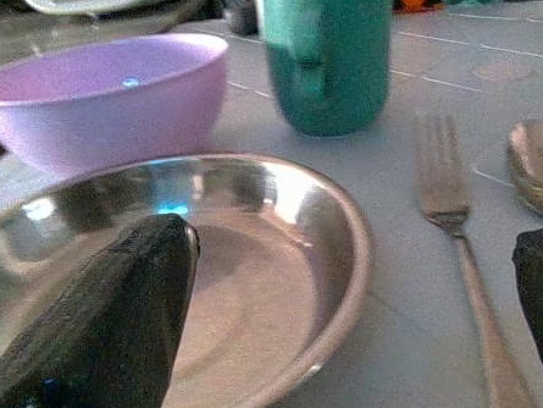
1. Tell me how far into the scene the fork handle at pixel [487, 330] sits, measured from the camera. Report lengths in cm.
15.9 cm, roughly.
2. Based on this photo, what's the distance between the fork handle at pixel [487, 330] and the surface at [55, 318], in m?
0.139 m or so.
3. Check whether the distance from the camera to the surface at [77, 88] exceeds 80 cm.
no
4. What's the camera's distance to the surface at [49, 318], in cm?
Approximately 6.6 cm.
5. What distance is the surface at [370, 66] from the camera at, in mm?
Its depth is about 276 mm.
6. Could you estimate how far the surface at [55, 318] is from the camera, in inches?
That's 2.6 in.
